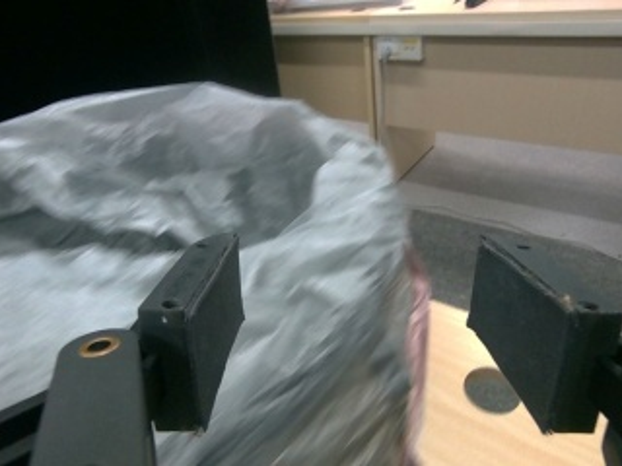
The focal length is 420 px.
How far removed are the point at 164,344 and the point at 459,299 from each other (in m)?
1.360

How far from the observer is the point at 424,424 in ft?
1.208

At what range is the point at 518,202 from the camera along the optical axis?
171.9 cm

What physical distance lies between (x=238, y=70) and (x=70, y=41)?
1.576 feet

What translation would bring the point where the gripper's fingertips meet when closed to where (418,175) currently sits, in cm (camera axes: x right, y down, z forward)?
(50.3, -27.9, 189.1)

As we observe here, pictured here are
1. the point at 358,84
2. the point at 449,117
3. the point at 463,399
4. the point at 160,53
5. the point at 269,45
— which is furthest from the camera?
the point at 358,84

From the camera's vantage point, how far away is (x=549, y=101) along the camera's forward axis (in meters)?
1.340

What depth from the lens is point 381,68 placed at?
1.613 m

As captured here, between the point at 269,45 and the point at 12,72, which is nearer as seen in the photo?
the point at 12,72

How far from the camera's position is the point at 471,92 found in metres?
1.469

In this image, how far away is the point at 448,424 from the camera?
1.198ft

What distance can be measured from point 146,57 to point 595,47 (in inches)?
49.66

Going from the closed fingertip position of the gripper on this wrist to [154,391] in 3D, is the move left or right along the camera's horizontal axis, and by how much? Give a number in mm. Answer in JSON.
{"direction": "left", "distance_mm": 35}

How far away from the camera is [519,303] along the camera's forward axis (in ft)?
0.274

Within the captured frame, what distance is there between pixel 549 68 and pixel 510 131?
0.771ft

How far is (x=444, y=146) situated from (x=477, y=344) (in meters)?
1.949

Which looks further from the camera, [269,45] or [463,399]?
[269,45]

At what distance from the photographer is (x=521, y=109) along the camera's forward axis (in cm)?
140.0

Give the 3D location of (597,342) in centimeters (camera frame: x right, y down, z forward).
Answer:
(4.6, 1.8, 6.7)

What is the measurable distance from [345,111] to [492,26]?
685 mm

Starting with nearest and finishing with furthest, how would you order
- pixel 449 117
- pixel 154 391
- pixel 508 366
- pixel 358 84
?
pixel 154 391
pixel 508 366
pixel 449 117
pixel 358 84

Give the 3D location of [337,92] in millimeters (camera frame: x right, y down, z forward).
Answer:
(113, -600, 1798)

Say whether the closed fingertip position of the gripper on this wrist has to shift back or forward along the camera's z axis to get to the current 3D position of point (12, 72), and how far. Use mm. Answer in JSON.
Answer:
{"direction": "forward", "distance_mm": 808}

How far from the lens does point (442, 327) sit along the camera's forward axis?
1.482 ft

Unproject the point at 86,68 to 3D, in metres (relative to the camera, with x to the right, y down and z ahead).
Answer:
(-0.549, -0.402, 1.038)

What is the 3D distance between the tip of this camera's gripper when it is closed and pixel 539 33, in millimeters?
1436
